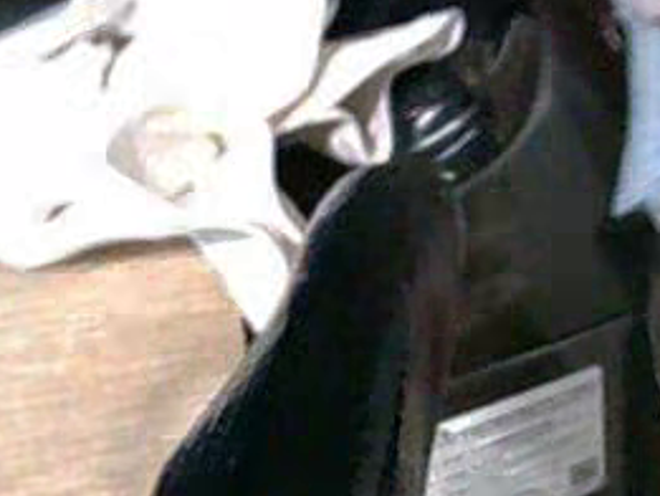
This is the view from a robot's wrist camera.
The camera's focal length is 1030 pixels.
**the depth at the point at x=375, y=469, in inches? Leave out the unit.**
2.5

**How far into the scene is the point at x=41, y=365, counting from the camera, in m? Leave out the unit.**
0.234

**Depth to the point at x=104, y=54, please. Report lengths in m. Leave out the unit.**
0.273

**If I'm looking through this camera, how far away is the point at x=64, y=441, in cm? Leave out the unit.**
24.0

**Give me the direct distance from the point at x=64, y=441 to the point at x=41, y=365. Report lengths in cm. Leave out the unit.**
1.9

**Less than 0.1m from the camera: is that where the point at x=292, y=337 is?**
Yes.

